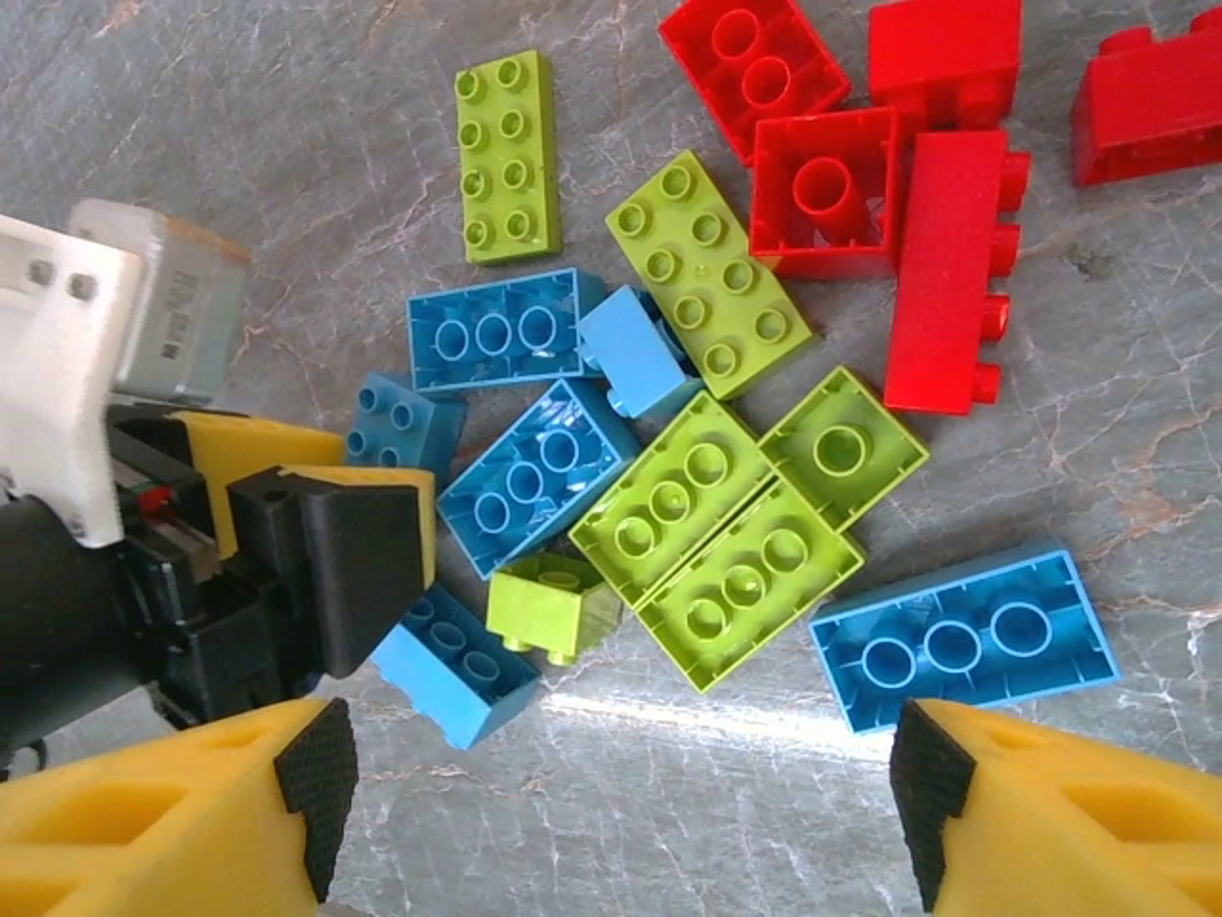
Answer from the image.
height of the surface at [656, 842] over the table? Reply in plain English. Measured up from the table, the surface at [656, 842] is at 0.000 m.
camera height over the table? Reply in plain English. The lens's height over the table is 0.218 m.
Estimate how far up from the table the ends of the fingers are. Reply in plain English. The tool tip's height over the table is 0.136 m.
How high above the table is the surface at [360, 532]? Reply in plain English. Measured up from the table, the surface at [360, 532] is at 0.066 m.
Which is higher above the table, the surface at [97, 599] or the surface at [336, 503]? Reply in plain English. The one that's higher is the surface at [97, 599].
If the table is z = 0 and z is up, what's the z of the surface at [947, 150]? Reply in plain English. Relative to the table, the height of the surface at [947, 150] is 0.033 m.
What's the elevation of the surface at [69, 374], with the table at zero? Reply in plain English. The surface at [69, 374] is 0.123 m above the table.
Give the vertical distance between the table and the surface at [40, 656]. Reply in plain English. Relative to the table, the height of the surface at [40, 656] is 0.129 m.
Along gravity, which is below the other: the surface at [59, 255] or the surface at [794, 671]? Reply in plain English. Of the surface at [59, 255] and the surface at [794, 671], the surface at [794, 671] is lower.
